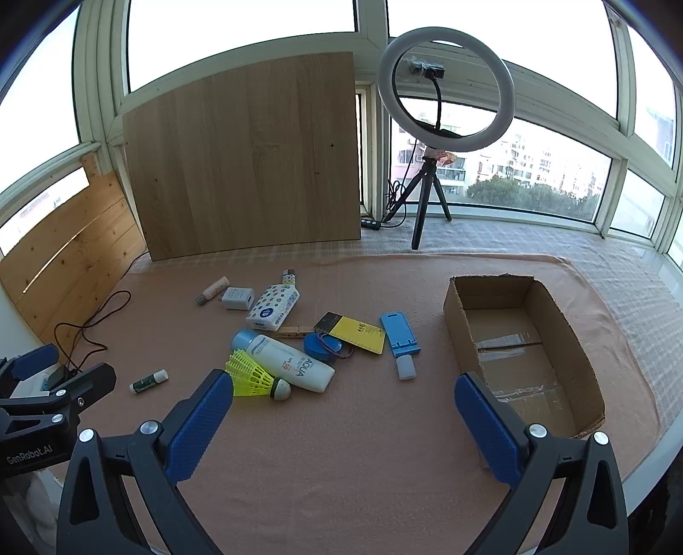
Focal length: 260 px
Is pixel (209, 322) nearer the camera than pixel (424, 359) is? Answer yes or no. No.
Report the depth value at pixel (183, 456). Pixel (183, 456) sits about 6.0 cm away.
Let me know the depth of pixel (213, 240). Pixel (213, 240) sits about 55.5 cm away.
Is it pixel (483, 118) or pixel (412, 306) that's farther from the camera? Pixel (483, 118) lies farther out.
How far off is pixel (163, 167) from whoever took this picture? 44.3 cm.
